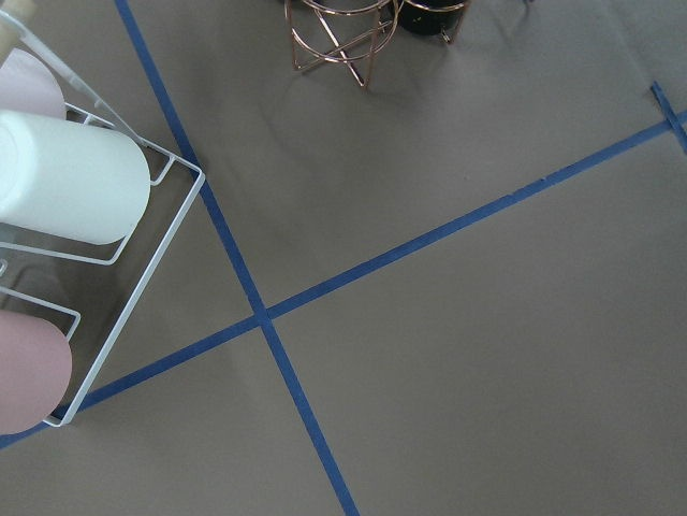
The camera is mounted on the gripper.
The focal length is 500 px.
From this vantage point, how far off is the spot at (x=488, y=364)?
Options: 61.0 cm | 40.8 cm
40.8 cm
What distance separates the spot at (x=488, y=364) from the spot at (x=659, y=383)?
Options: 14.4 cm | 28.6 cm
14.4 cm
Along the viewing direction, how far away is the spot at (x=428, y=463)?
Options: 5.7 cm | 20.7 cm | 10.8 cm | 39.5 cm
39.5 cm
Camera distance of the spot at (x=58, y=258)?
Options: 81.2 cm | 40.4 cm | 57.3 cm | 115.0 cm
40.4 cm
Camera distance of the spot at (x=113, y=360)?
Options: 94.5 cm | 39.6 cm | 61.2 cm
39.6 cm
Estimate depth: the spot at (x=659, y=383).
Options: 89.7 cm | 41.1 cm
41.1 cm
